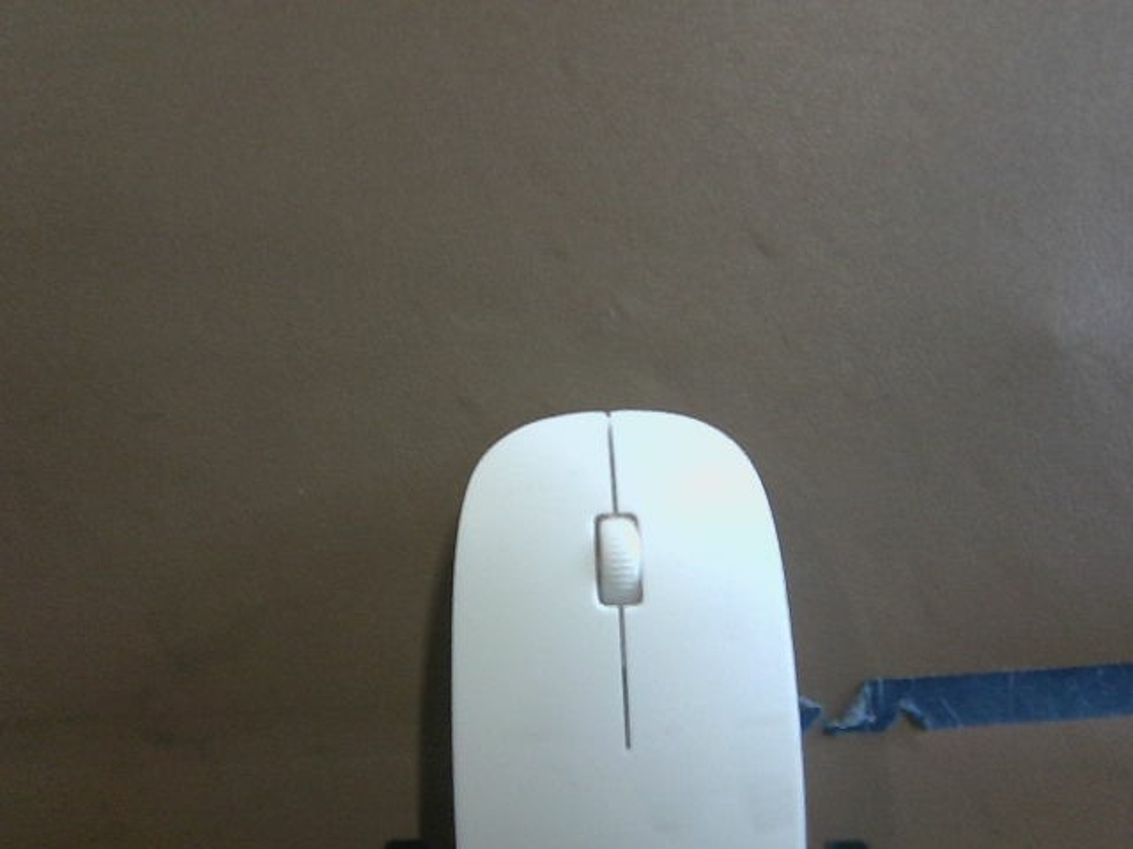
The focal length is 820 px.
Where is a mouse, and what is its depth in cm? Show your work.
Pixel: (627, 690)
Edges: (452, 629), (790, 629)
Size in the image = 790 - 452 = 338 px
True size ~ 5.5 cm
Distance = focal length * true size / size in the image = 820 * 5.5 / 338 = 13.3 cm
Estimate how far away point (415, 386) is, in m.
0.16
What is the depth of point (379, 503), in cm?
16.0
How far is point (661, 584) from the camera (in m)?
0.13
